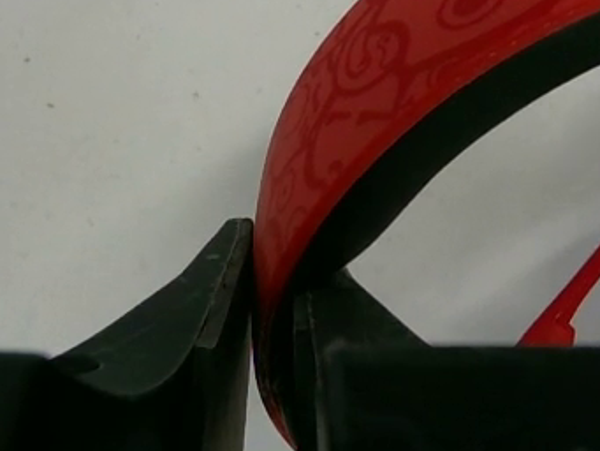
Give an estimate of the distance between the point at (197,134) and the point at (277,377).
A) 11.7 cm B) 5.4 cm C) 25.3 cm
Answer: C
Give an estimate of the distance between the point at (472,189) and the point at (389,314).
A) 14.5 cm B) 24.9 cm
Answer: B
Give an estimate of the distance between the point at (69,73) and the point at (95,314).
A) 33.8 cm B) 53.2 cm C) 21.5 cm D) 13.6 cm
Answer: D
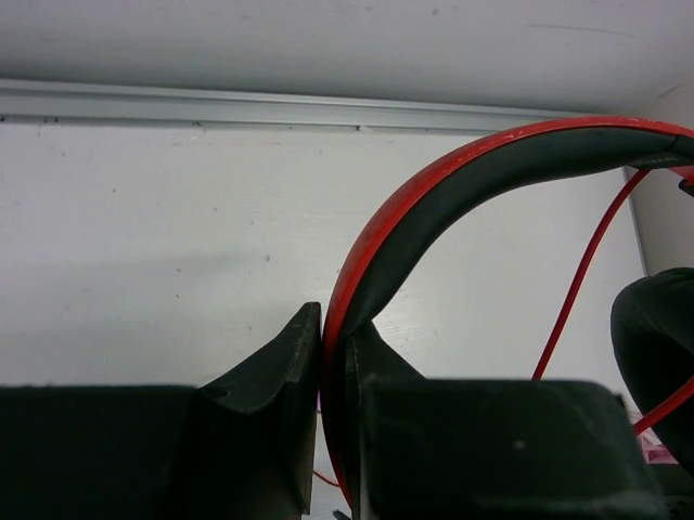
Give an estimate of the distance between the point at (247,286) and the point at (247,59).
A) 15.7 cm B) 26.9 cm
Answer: B
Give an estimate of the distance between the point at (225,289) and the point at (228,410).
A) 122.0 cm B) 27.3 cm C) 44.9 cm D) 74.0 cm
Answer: C
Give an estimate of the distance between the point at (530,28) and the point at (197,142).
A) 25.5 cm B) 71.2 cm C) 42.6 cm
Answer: C
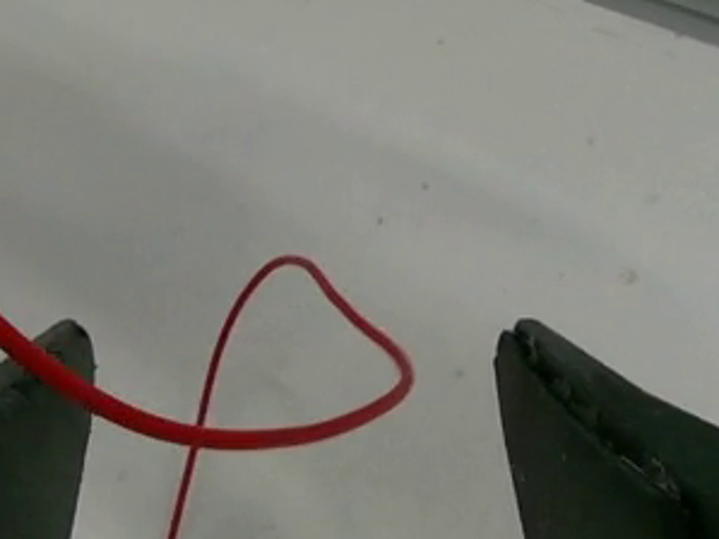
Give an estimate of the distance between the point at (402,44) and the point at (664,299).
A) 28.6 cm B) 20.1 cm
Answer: B
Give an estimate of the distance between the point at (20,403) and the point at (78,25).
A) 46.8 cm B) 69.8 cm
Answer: A
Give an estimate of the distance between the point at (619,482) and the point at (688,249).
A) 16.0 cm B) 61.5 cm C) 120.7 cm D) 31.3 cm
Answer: D
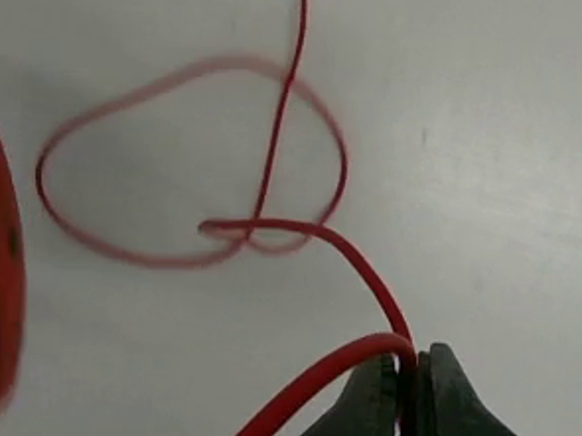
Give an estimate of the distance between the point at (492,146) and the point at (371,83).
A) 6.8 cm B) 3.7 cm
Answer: A
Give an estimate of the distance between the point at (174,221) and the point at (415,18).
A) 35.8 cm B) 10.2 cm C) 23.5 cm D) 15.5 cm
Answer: D
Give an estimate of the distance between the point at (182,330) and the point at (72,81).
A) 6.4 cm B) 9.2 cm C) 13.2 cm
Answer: C
